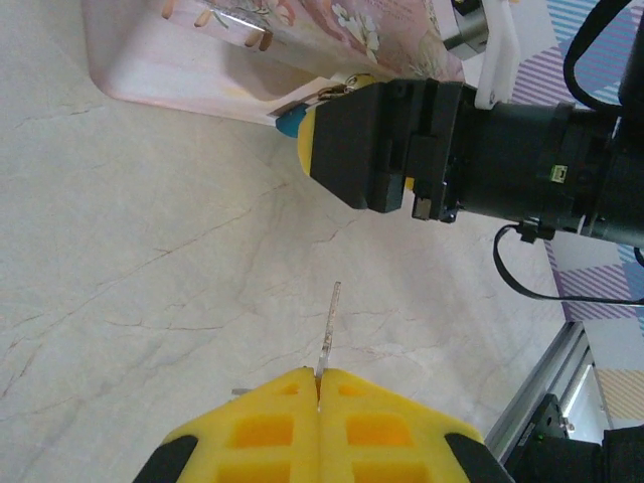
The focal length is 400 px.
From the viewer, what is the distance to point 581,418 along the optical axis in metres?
0.567

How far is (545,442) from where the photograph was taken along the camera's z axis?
1.382 feet

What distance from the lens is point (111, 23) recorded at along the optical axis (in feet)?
0.573

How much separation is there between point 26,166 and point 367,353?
0.783 feet

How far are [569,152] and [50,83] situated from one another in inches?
9.21

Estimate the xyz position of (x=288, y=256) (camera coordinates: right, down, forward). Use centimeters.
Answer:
(-1.9, 0.9, 26.3)

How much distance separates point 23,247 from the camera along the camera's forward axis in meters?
0.167

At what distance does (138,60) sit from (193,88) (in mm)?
33

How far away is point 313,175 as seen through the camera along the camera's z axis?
0.687 ft

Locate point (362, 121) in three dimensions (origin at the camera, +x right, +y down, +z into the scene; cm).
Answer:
(2.2, -5.7, 18.4)

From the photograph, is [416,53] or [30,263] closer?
[30,263]

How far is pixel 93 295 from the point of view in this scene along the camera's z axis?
181mm

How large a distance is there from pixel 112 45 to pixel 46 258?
100 mm

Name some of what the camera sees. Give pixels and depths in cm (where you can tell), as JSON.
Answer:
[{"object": "padlock", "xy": [289, 123], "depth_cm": 25.3}, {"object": "key", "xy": [328, 327]}]

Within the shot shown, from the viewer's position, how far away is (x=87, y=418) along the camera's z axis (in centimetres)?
17.1

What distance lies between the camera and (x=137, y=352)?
0.189 m

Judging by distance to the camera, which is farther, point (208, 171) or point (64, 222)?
point (208, 171)

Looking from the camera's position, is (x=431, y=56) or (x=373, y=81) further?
(x=431, y=56)
